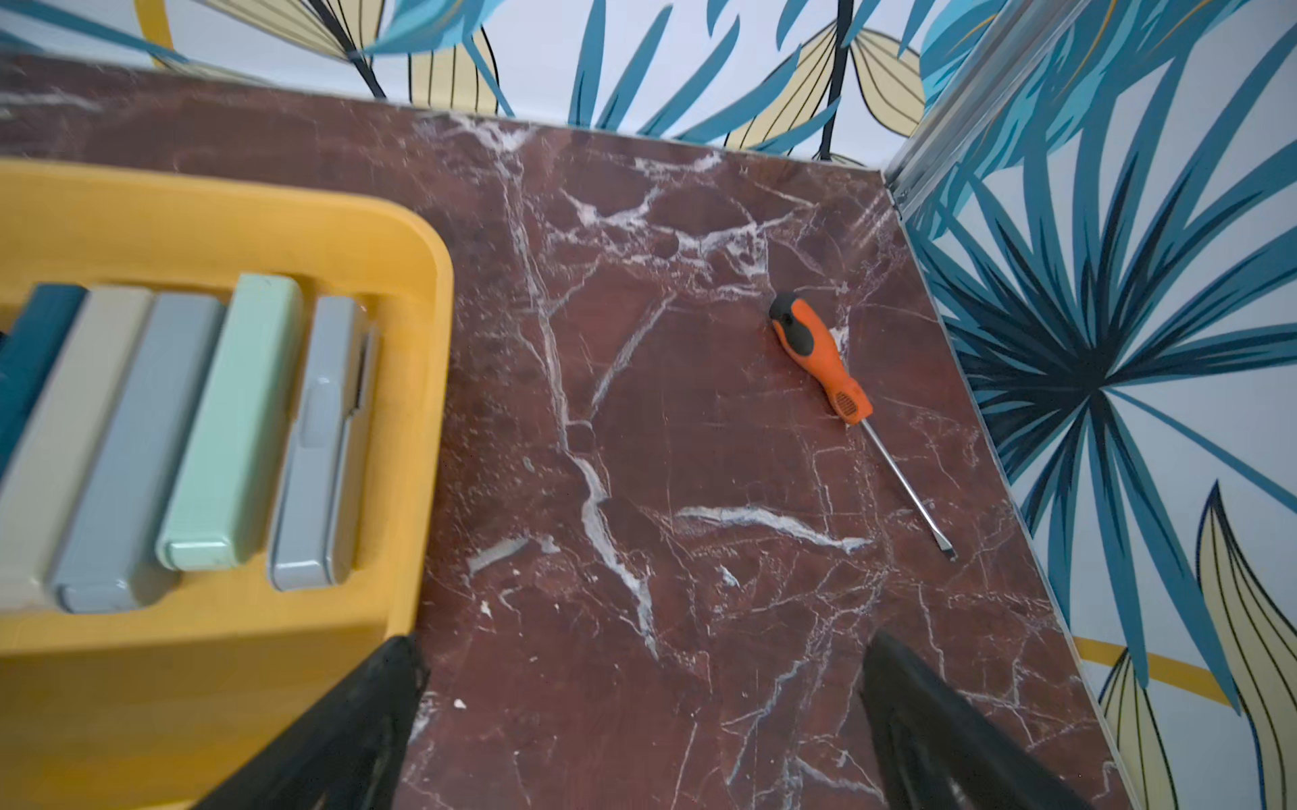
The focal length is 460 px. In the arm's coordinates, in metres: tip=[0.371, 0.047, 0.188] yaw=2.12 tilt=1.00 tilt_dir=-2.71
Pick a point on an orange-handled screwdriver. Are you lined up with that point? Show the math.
Orange-handled screwdriver: pixel (808, 344)
Spot straight below the gripper: (581, 670)
Gap right in the picture ~ 0.145 m
Gap up in the picture ~ 0.191 m
Picture right, in the arm's axes = (cos(yaw), sin(yaw)) = (cos(2.12), sin(2.12)) = (-0.522, 0.853)
Picture up, in the arm's axes = (-sin(yaw), cos(yaw)) = (-0.853, -0.522)
Move = gap right * picture right + gap up * picture up = 0.145 * (-0.522, 0.853) + 0.191 * (-0.853, -0.522) = (-0.239, 0.024) m
Goal = tip + move = (0.371, 0.047) + (-0.239, 0.024) = (0.132, 0.071) m
Length of the move = sqrt((-0.239)**2 + 0.024**2) = 0.240 m
Lined up (within 0.02 m)? 0.240 >= 0.02, so no
